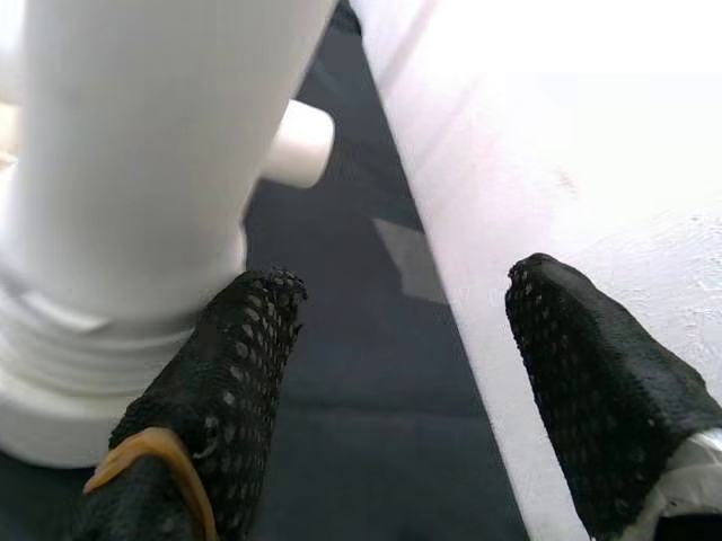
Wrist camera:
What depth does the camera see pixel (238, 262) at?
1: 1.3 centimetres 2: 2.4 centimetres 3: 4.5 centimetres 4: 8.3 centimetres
4
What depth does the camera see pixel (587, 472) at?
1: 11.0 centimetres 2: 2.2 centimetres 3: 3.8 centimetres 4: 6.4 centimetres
4
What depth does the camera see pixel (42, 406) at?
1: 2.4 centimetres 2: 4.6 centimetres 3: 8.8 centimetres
3
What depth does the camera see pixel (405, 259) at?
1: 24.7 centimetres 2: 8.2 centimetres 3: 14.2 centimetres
1
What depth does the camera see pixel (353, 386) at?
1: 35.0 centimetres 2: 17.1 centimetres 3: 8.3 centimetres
2
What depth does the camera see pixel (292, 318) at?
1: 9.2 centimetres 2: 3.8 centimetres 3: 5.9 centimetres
1
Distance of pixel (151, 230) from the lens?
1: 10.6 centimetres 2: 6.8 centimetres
2
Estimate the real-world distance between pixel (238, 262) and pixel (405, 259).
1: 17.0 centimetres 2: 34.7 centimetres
1
